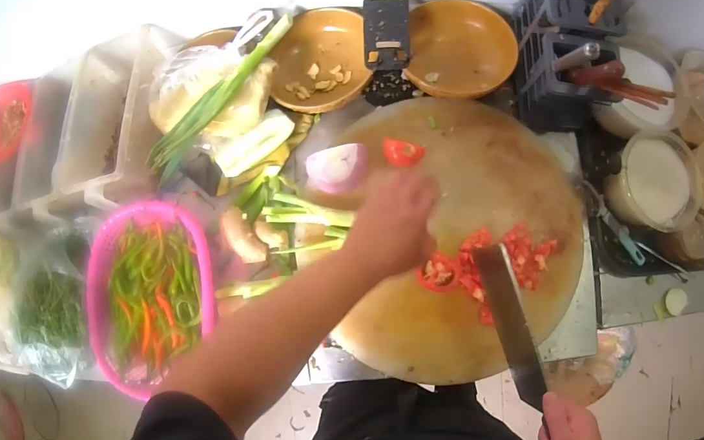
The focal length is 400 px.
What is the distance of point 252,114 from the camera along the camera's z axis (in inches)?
21.45

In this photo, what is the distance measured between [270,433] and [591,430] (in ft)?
4.06

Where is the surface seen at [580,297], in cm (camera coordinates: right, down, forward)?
(35.7, 11.6, 54.0)

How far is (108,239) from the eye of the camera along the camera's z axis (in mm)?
600

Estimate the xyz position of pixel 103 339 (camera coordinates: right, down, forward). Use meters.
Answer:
(-0.439, 0.182, 0.567)

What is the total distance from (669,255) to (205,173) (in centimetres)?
78.1

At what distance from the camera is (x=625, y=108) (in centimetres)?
49.3

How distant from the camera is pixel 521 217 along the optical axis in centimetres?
55.4

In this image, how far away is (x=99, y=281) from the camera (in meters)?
0.59

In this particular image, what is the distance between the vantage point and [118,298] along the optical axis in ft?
1.93

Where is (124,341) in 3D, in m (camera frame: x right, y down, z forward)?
(-0.395, 0.185, 0.573)

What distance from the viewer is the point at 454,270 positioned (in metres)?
0.53

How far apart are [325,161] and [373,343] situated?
0.864 ft

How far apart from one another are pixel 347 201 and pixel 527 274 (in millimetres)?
279

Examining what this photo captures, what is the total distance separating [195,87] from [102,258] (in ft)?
1.08

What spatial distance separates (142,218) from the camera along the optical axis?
0.60 m

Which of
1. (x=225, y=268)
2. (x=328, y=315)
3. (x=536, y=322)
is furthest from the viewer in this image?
(x=225, y=268)

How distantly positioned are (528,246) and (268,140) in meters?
0.42

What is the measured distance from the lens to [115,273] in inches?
23.44

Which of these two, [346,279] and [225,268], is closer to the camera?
[346,279]

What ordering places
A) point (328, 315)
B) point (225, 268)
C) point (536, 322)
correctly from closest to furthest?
point (328, 315) < point (536, 322) < point (225, 268)

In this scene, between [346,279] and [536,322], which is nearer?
[346,279]

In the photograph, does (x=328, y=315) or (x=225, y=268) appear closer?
(x=328, y=315)
